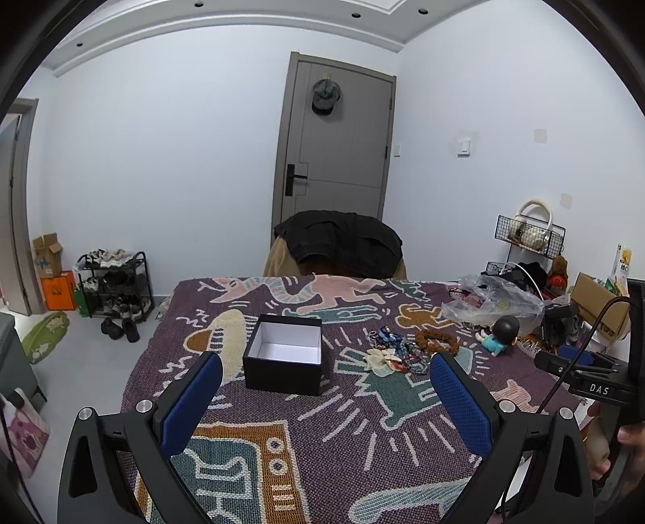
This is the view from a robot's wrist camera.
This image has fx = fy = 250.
<question>Depth of the spot at pixel (x=471, y=122) from the viewer?
A: 955 millimetres B: 442 millimetres</question>
<answer>A</answer>
<question>Depth of the spot at pixel (x=271, y=80) from the viewer?
A: 1352 millimetres B: 737 millimetres C: 402 millimetres</question>
<answer>A</answer>
<question>Depth of the spot at pixel (x=218, y=236) from the viewer?
A: 1730 millimetres B: 1157 millimetres C: 774 millimetres</question>
<answer>A</answer>
<question>Depth of the spot at pixel (x=419, y=306) from the viewer?
A: 4809 millimetres B: 623 millimetres C: 1231 millimetres D: 2433 millimetres</question>
<answer>B</answer>
<question>Depth of the spot at pixel (x=469, y=270) from the viewer?
A: 553 millimetres B: 1121 millimetres</question>
<answer>B</answer>
<question>Depth of the spot at pixel (x=185, y=466) from the viewer?
A: 107 millimetres B: 63 millimetres C: 306 millimetres D: 181 millimetres</question>
<answer>D</answer>
<question>Give me the range from the camera to the spot at pixel (x=334, y=360).
A: 796 millimetres B: 205 millimetres C: 404 millimetres D: 104 millimetres</question>
<answer>C</answer>
